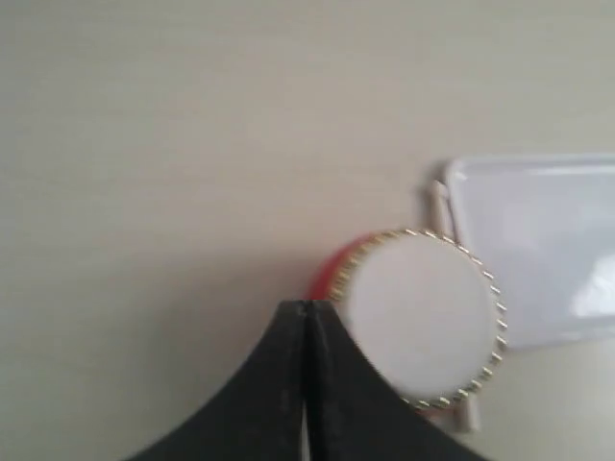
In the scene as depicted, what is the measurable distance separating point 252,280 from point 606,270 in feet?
1.129

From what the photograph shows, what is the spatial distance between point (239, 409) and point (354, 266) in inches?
9.43

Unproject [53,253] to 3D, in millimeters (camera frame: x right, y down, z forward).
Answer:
(-199, 35, 376)

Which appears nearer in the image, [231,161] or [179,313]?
[179,313]

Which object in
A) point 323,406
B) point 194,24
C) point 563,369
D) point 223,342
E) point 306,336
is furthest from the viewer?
point 194,24

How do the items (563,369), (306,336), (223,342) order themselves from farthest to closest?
(563,369)
(223,342)
(306,336)

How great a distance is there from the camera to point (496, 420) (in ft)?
1.282

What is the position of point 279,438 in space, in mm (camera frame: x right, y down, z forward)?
(-3, 30, 63)

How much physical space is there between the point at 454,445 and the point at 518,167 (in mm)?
480

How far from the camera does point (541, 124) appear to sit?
526mm

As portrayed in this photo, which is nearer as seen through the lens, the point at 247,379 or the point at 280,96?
the point at 247,379

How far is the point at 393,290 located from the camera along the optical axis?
1.000 ft

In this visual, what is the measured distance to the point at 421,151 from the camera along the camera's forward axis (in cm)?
48.2

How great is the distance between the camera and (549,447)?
39.1 cm

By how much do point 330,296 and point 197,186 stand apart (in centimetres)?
18.1

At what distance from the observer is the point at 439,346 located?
0.975ft

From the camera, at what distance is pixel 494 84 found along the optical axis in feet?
1.760

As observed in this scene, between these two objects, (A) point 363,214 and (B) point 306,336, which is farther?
(A) point 363,214

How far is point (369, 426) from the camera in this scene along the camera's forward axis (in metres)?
0.066

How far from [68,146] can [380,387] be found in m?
0.408

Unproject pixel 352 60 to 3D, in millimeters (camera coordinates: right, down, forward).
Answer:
(50, -160, 512)

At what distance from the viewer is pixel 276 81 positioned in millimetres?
482

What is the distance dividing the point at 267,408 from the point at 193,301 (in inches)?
12.79
